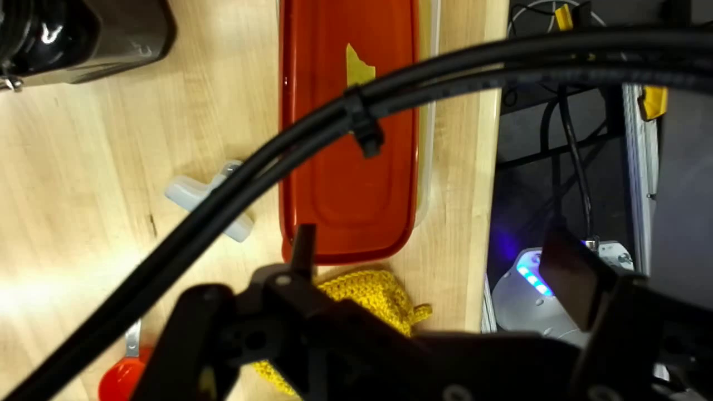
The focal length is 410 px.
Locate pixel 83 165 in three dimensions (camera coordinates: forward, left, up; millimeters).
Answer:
(380, 254, 33)

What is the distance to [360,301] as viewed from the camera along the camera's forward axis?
40.3 centimetres

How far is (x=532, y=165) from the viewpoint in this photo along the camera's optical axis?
1.921ft

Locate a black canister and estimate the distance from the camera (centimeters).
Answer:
[127, 33], 27.0 centimeters

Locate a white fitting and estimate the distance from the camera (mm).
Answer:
(187, 192), 368 mm

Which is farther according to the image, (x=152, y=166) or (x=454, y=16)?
(x=152, y=166)

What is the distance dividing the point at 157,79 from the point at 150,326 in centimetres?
26.4

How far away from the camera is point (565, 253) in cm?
14.3

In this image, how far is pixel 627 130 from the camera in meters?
0.561

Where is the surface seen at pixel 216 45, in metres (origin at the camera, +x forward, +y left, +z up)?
(0.345, 0.118, 0.131)

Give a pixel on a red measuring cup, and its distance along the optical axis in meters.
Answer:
(122, 380), 0.450 meters

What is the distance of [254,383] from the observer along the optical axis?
477mm

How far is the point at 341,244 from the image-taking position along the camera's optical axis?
299mm

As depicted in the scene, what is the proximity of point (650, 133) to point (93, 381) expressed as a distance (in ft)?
2.495

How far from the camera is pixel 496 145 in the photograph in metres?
0.386

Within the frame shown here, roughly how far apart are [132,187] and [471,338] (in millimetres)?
382

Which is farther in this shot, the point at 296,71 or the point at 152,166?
the point at 152,166

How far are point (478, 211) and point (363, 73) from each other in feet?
0.637

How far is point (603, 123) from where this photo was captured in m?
0.577

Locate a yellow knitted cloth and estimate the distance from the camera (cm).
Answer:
(372, 296), 40.0 cm

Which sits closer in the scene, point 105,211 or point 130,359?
point 105,211
